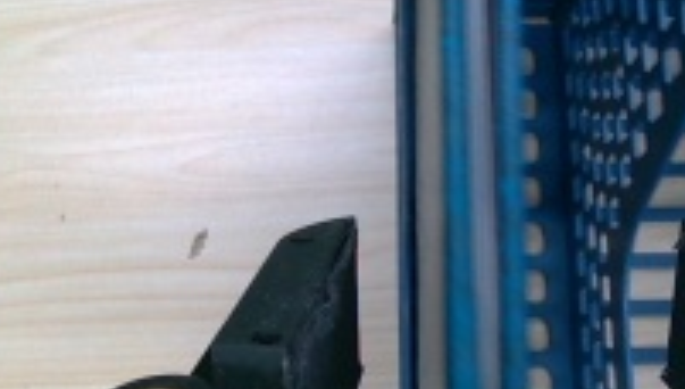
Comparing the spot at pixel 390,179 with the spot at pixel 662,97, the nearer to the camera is the spot at pixel 662,97.
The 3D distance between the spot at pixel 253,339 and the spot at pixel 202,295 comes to 30.0 cm.
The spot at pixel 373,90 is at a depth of 38.7 cm.
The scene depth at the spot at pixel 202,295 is 36.9 cm.
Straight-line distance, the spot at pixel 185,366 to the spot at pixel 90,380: 4.5 cm.
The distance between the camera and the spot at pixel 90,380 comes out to 36.4 cm.
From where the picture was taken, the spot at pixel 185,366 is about 36.1 cm away.
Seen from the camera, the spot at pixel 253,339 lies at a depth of 7.7 cm.
